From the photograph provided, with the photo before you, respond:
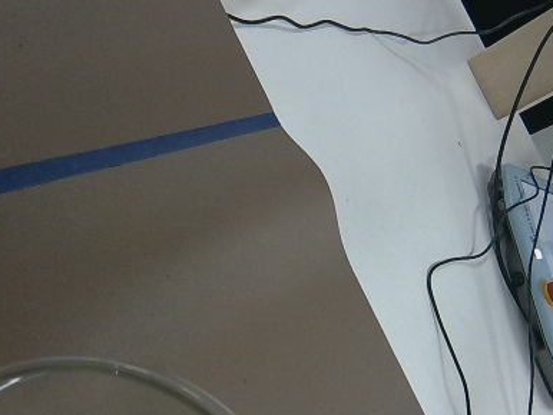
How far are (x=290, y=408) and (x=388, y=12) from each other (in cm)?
61.8

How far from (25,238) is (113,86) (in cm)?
9.8

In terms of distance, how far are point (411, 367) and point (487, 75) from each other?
0.511 m

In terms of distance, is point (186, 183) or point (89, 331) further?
point (186, 183)

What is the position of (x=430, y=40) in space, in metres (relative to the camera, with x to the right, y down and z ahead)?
(0.189, -0.204, 0.834)

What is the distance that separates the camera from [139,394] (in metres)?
0.268

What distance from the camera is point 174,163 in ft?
1.090

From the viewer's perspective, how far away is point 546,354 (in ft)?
2.384

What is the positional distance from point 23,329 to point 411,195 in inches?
20.17

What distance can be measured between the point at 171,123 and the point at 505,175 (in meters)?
0.581

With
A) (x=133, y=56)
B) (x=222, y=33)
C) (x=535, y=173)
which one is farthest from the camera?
(x=535, y=173)

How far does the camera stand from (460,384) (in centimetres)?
62.6

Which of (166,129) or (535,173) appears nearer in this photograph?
(166,129)

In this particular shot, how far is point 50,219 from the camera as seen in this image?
272 mm

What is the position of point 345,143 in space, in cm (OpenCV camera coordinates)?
(6.7, -6.1, 64.7)

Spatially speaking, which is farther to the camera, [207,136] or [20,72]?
[207,136]

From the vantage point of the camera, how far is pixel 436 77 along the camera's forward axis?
84.6 centimetres

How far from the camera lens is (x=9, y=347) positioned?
239mm

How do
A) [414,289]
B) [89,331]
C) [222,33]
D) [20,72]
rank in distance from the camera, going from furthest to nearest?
[414,289]
[222,33]
[20,72]
[89,331]

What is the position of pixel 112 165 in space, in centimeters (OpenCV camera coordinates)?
(-7.5, -1.9, 30.5)

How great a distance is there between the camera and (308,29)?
2.232 ft

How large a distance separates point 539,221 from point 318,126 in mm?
334

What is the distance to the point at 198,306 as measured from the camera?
306mm
